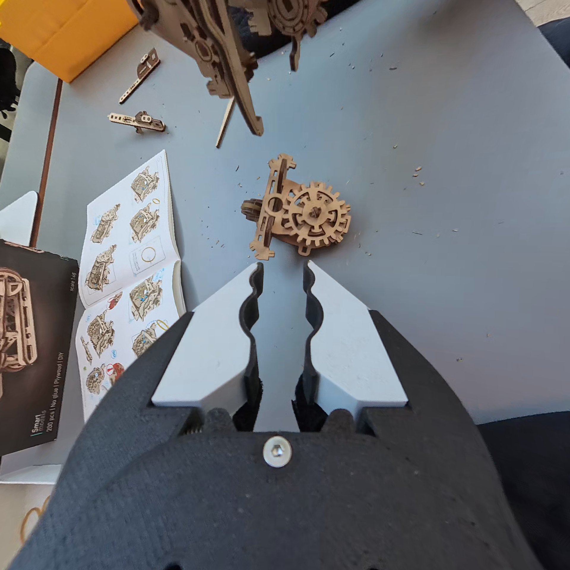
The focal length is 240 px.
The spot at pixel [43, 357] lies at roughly 247 mm from the camera.
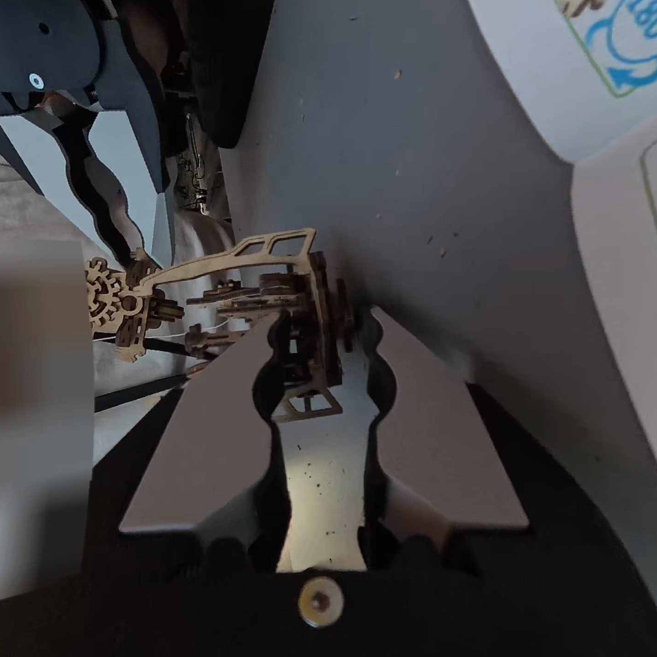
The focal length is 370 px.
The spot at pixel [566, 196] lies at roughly 87 mm from the camera.
